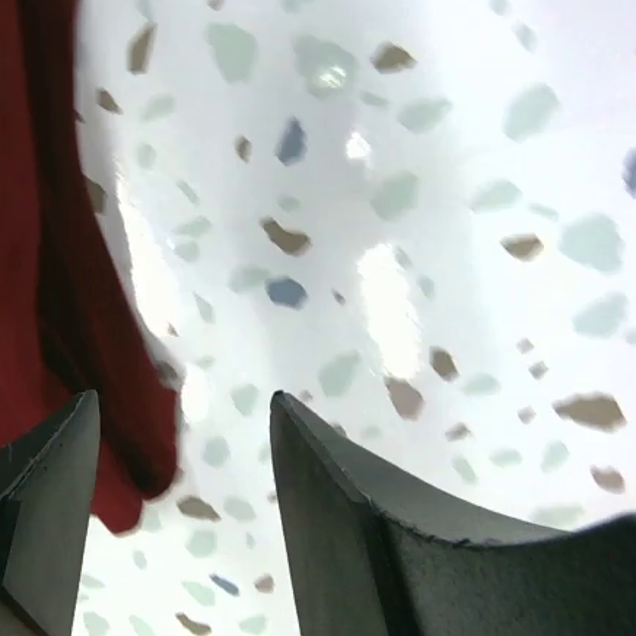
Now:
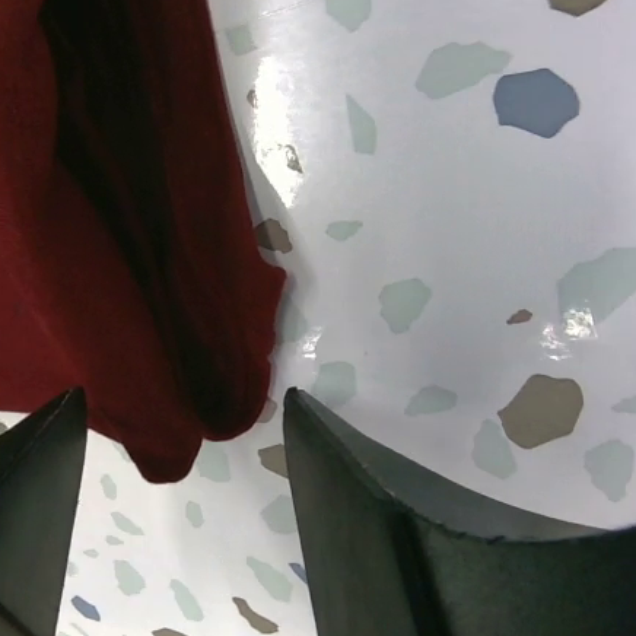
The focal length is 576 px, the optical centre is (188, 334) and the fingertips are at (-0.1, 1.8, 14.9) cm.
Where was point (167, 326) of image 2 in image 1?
[107, 435]
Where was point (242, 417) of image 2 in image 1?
[164, 482]
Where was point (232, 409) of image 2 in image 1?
[157, 477]
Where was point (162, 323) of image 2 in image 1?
[105, 434]
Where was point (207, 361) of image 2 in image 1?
[136, 452]
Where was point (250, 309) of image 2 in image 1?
[158, 416]
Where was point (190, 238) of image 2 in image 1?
[116, 380]
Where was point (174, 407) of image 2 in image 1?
[122, 484]
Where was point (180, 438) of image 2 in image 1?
[128, 500]
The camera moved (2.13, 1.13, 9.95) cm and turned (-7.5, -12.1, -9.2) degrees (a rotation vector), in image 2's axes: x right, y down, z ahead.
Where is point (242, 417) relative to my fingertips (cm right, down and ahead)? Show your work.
Match in image 1: (164, 482)
Lens distortion: small
With the camera's turn undone = (164, 482) rotated by (7.5, 12.1, 9.2) degrees = (268, 409)
Disparity in x = 268 - 242 = 26 px
Pixels from centre = 268 - 188 = 80 px
Depth = (focal length · move right - pixels from centre · move ahead) / disparity = (576 · 2.13 - 80 · 9.95) / 26 = (1226.88 - 796) / 26 = 430.88 / 26 = 16.6 cm
Right of the camera = (x - centre x) · depth / focal length = (242 - 188) · 16.6 / 576 = 1.6 cm
Down from the camera = (y - centre y) · depth / focal length = (417 - 334) · 16.6 / 576 = 2.4 cm
Offset = (right, down, depth) - fingertips = (1.6, 2.4, 16.6) - (-0.1, 1.8, 14.9) = (1.7, 0.6, 1.7) cm
Between the fingers? maybe
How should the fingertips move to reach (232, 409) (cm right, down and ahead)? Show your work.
Match in image 1: (157, 477)
Lens distortion: small
With the camera's turn undone = (157, 477) rotated by (7.5, 12.1, 9.2) degrees = (262, 403)
Disparity in x = 262 - 232 = 30 px
Pixels from centre = 262 - 188 = 74 px
Depth = (focal length · move right - pixels from centre · move ahead) / disparity = (576 · 2.13 - 74 · 9.95) / 30 = (1226.88 - 736.3) / 30 = 490.58 / 30 = 16.4 cm
Right of the camera = (x - centre x) · depth / focal length = (232 - 188) · 16.4 / 576 = 1.3 cm
Down from the camera = (y - centre y) · depth / focal length = (409 - 334) · 16.4 / 576 = 2.1 cm
Offset = (right, down, depth) - fingertips = (1.3, 2.1, 16.4) - (-0.1, 1.8, 14.9) = (1.4, 0.3, 1.5) cm
Between the fingers? maybe
